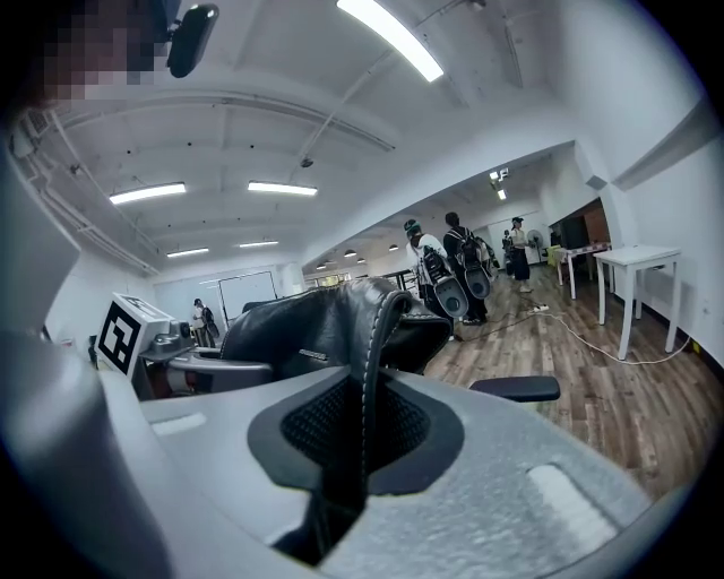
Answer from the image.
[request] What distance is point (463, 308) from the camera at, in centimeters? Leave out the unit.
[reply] 168.6
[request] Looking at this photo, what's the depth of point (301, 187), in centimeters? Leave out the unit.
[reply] 261.7
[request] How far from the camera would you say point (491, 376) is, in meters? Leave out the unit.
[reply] 1.119
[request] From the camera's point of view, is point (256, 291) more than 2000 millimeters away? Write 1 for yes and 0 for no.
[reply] 1
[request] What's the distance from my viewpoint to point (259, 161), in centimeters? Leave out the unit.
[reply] 250.4
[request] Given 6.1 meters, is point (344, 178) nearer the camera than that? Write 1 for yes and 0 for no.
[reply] 1
